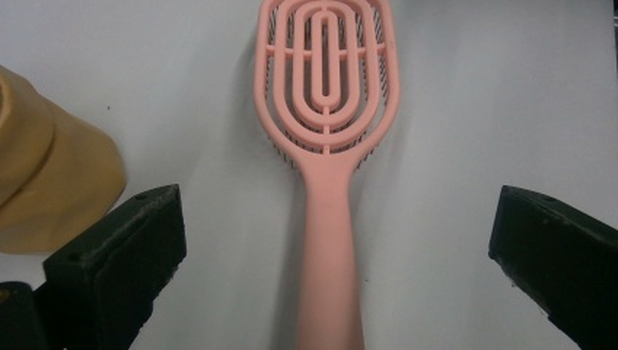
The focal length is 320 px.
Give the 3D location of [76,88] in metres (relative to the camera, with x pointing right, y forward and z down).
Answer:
(-0.148, 0.199, -0.055)

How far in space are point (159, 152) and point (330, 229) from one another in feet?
0.37

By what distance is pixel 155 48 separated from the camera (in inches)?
8.23

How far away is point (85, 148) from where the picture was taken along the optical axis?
0.14 metres

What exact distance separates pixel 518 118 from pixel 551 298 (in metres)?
0.16

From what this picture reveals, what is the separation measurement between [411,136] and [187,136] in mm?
134

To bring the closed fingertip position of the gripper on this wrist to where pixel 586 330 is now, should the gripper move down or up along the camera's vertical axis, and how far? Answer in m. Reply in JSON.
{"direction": "down", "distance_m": 0.024}

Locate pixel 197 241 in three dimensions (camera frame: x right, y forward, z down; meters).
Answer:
(-0.059, 0.167, 0.035)

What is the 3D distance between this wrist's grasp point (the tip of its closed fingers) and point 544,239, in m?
0.06

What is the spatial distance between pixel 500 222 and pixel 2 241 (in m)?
0.18

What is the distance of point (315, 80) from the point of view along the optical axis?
16.1cm

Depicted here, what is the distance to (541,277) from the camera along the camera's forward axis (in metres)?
0.07

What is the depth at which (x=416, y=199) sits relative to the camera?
6.96 inches

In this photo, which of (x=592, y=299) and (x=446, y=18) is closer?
(x=592, y=299)

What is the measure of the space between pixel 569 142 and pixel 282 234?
0.591ft

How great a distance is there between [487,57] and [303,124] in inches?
5.51

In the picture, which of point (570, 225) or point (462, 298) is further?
point (462, 298)

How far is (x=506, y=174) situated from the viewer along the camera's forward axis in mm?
182

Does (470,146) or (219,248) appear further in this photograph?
(470,146)

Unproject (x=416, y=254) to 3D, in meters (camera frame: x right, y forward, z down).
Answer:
(0.056, 0.167, 0.042)

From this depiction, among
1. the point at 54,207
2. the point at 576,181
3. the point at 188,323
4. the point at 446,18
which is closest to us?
the point at 54,207

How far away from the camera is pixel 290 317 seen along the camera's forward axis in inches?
6.13

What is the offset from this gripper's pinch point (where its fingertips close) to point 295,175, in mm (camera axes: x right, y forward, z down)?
(-18, 67, -7)

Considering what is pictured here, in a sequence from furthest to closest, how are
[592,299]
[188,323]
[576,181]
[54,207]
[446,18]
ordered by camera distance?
[446,18] → [576,181] → [188,323] → [54,207] → [592,299]

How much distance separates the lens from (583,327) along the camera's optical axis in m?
0.06

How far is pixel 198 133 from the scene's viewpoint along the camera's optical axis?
0.618ft

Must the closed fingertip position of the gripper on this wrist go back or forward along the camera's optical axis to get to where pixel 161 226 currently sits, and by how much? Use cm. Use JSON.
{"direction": "back", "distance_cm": 3.9}
